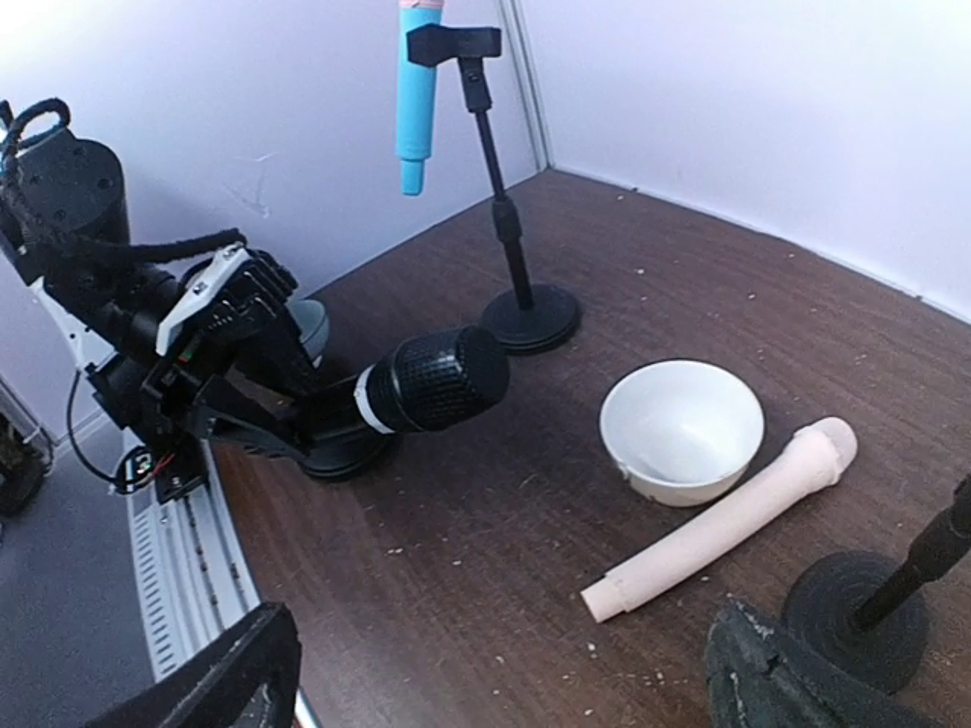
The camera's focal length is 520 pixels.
Input: Right or left: which way to slide the gripper toward the black microphone at <443, 378>?
Output: From what I can see, left.
Input: Right or left: which way to slide the gripper toward the cream microphone at <821, 451>?
Output: From what I can see, right.
Input: Right or left: which way to slide the gripper toward the white bowl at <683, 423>?
Output: From what I can see, right.
